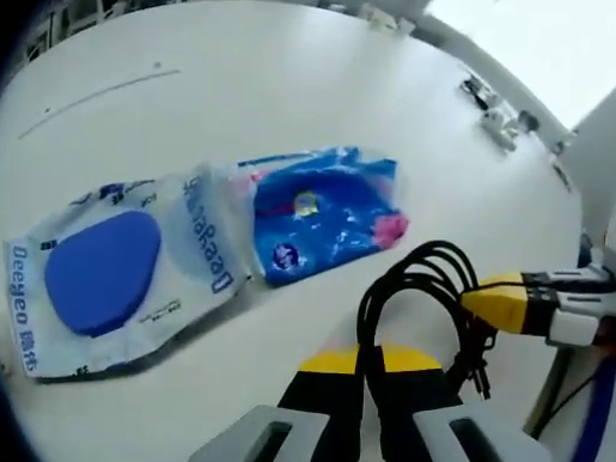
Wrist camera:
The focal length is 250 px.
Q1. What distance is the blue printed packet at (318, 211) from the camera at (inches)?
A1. 7.5

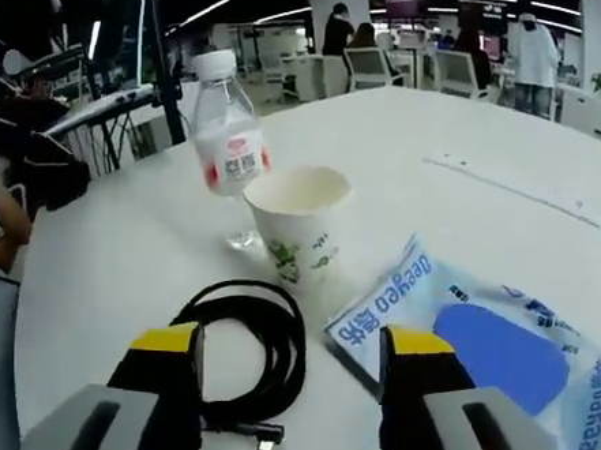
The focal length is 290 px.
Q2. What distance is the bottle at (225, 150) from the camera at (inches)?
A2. 8.2

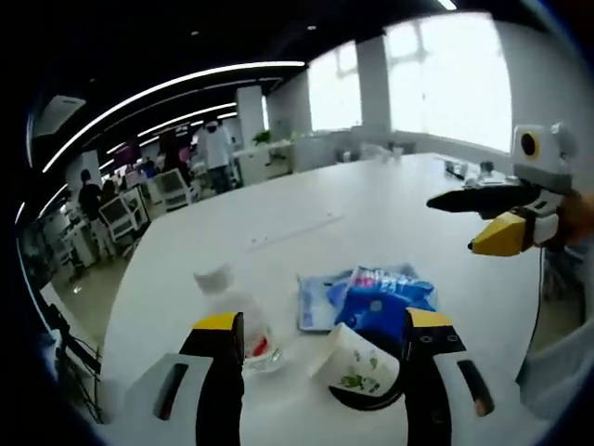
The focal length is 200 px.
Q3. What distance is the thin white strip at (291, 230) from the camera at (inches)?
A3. 20.9

